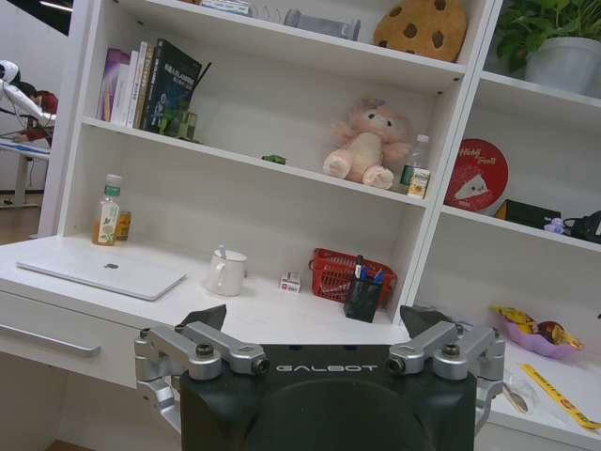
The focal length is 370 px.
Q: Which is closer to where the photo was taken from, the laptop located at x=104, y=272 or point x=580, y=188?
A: the laptop located at x=104, y=272
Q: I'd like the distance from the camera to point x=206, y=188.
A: 124.6cm
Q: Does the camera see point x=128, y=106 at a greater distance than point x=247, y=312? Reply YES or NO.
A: YES
